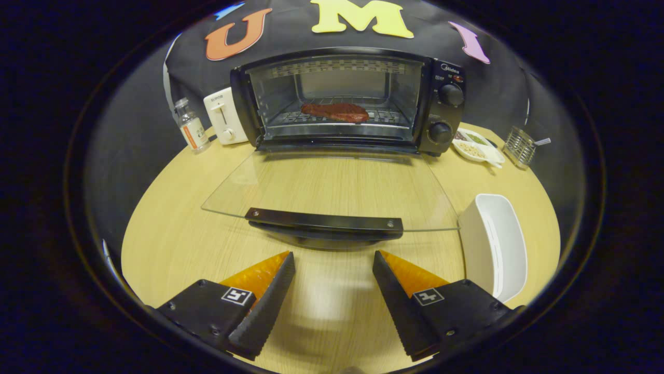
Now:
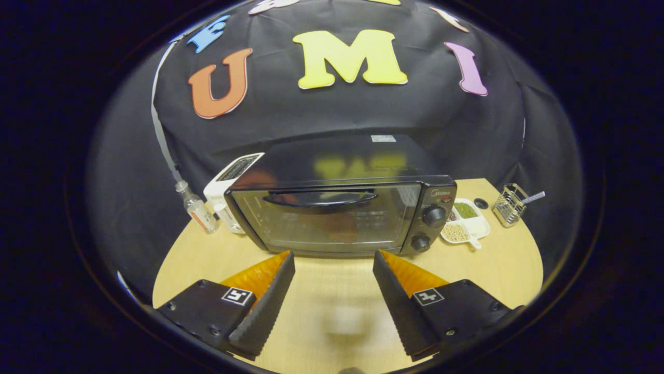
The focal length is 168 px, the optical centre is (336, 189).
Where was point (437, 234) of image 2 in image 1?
[455, 125]
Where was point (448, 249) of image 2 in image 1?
[467, 165]
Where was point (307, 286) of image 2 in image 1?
[301, 183]
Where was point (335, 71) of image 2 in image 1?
[347, 22]
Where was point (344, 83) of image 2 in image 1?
[355, 31]
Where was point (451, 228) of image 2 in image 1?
[465, 145]
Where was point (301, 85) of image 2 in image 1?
[314, 30]
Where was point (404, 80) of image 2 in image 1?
[411, 35]
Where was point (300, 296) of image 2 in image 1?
[290, 195]
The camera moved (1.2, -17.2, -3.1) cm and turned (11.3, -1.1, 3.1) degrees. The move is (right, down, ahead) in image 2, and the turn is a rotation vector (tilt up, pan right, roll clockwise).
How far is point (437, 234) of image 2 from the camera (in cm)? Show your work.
Match in image 1: (455, 125)
Lens distortion: too large to triangulate
Depth ≈ 23.7 cm
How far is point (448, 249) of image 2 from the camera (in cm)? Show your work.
Match in image 1: (467, 165)
Lens distortion: too large to triangulate
Depth ≈ 28.4 cm
